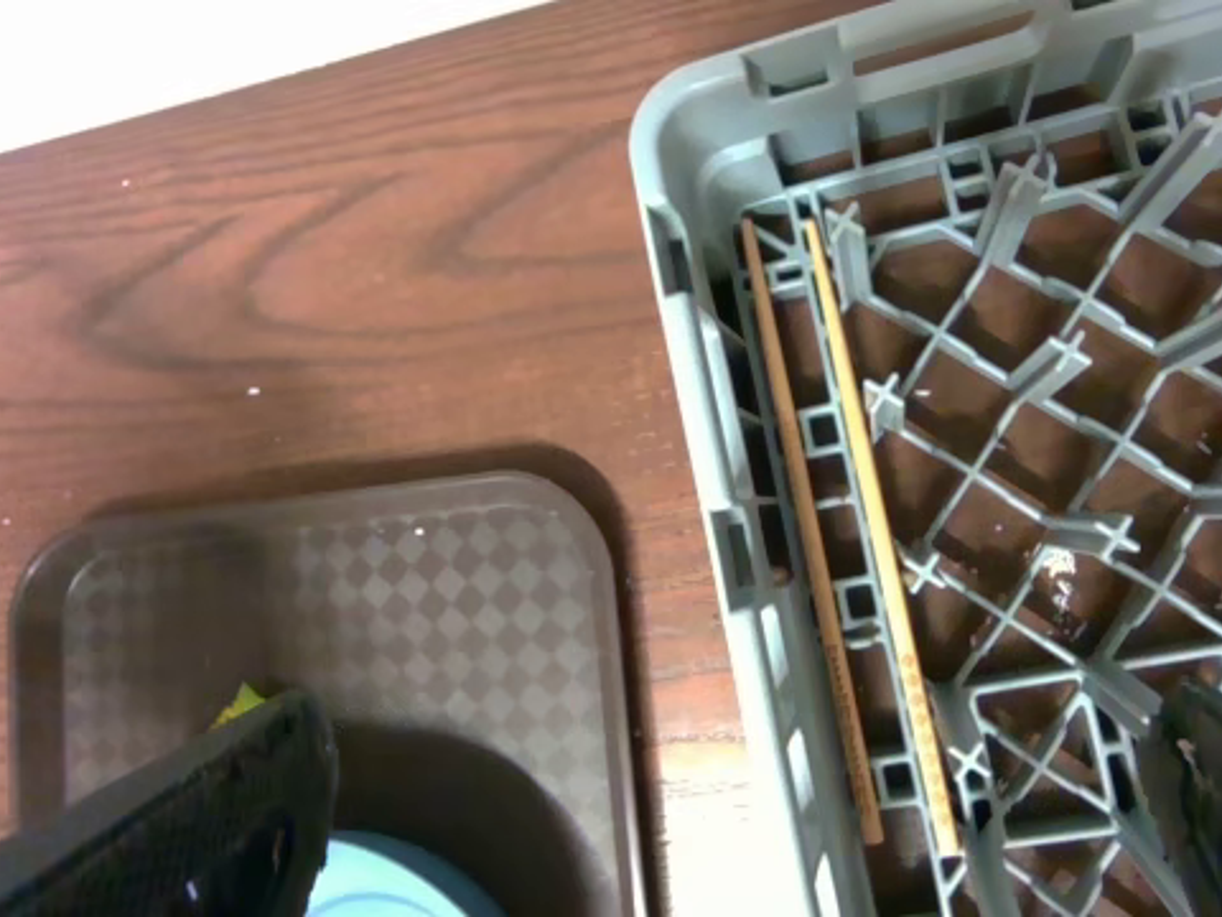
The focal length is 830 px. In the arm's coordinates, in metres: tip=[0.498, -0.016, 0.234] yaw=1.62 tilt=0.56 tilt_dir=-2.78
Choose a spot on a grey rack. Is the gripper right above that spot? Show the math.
Grey rack: pixel (780, 105)
Going straight down, the gripper lands at: (840, 610)
Error right in the image ≈ -0.015 m
Error up in the image ≈ 0.167 m
Image right, in the arm's axes = (cos(yaw), sin(yaw)) = (cos(1.62), sin(1.62)) = (-0.049, 0.999)
Image up, in the arm's axes = (-sin(yaw), cos(yaw)) = (-0.999, -0.049)
Move = error right × image right + error up × image up = -0.015 × (-0.049, 0.999) + 0.167 × (-0.999, -0.049) = (-0.166, -0.023) m
New position = tip + move = (0.498, -0.016) + (-0.166, -0.023) = (0.332, -0.039) m
Length of the move = √((-0.166)² + (-0.023)²) = 0.168 m
Lined up (within 0.02 m)? 0.168 ≥ 0.02, so no
